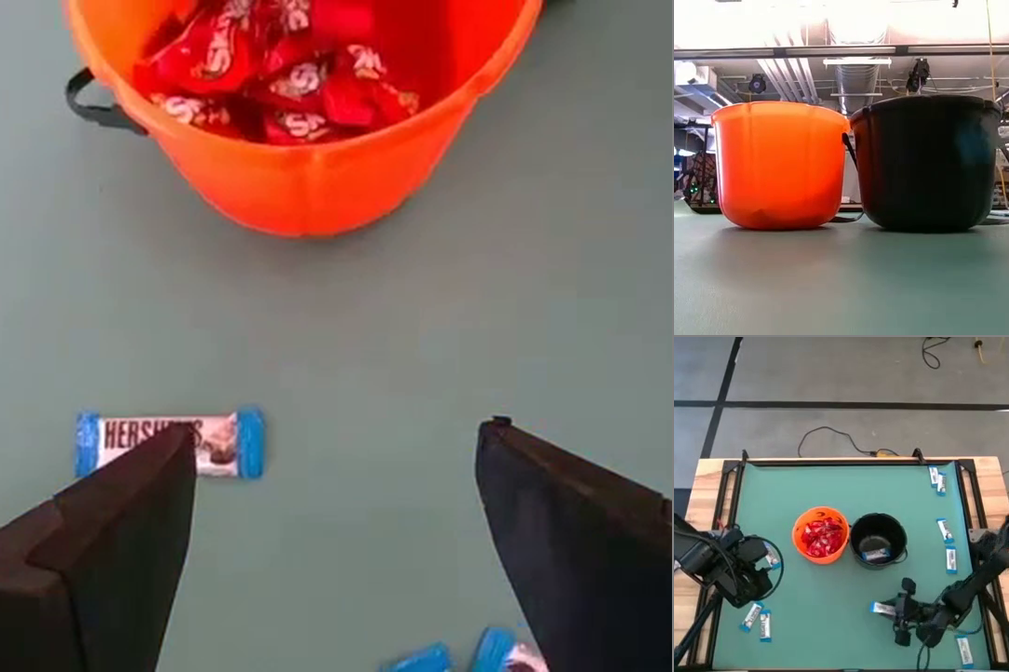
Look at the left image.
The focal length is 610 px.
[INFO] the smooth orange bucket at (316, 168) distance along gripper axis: 0.113 m
